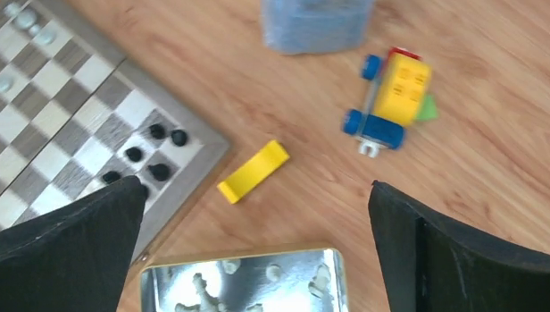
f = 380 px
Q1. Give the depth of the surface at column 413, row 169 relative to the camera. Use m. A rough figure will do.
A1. It's 0.42 m away.

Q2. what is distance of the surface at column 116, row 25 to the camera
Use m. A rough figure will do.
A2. Roughly 0.42 m from the viewpoint.

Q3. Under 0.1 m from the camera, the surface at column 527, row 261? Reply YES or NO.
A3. YES

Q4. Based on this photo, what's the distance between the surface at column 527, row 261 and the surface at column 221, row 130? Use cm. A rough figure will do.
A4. ~36 cm

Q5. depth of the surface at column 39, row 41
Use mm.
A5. 385 mm, roughly.

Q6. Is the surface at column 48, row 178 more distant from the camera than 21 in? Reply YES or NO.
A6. NO

